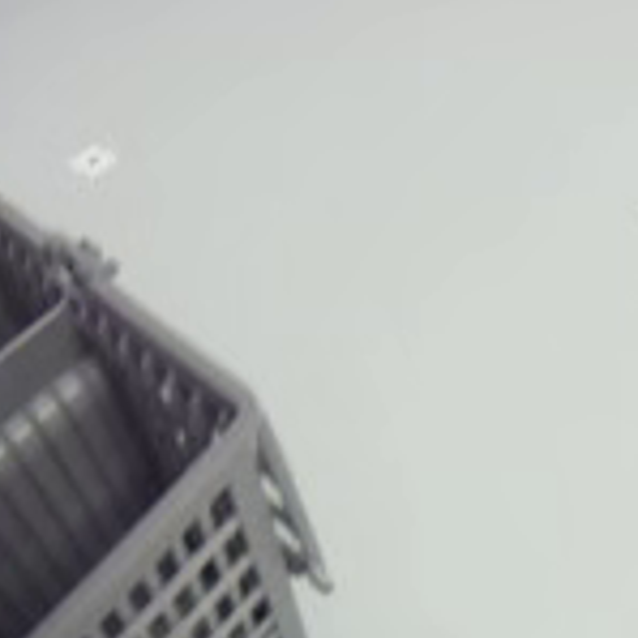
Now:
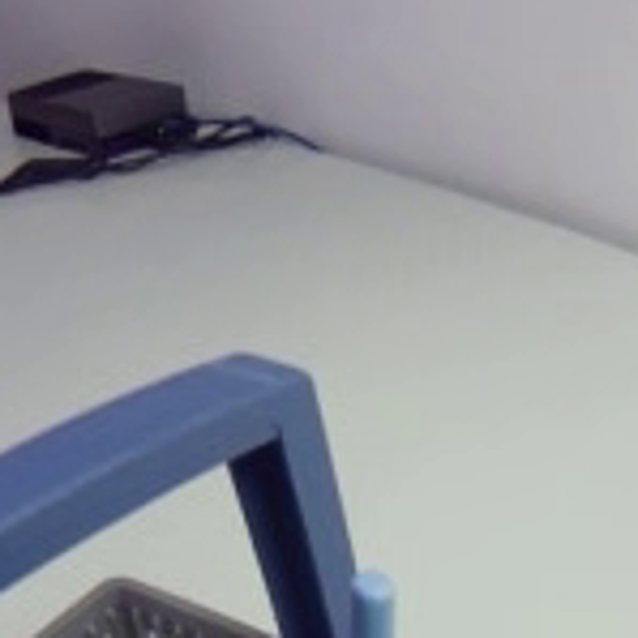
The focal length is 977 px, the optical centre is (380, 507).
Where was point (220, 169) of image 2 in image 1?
out of view
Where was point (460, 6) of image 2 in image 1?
out of view
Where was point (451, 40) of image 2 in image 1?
out of view
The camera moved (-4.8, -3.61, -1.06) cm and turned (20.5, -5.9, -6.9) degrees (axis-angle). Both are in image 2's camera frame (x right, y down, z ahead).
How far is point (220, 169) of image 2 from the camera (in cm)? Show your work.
Match in image 1: out of view, so can't triangulate
Estimated depth ~ 88.4 cm
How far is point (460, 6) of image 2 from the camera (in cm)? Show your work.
Match in image 1: out of view, so can't triangulate
Estimated depth ~ 70.2 cm
